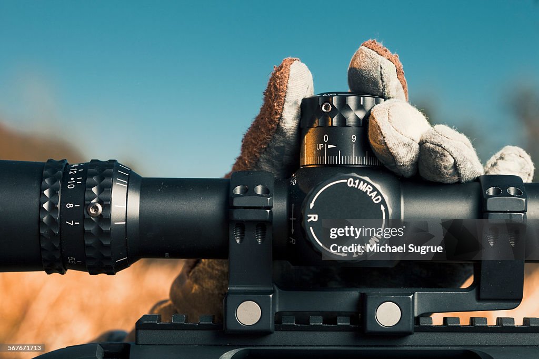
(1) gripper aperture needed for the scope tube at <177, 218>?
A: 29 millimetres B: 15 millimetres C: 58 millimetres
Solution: A
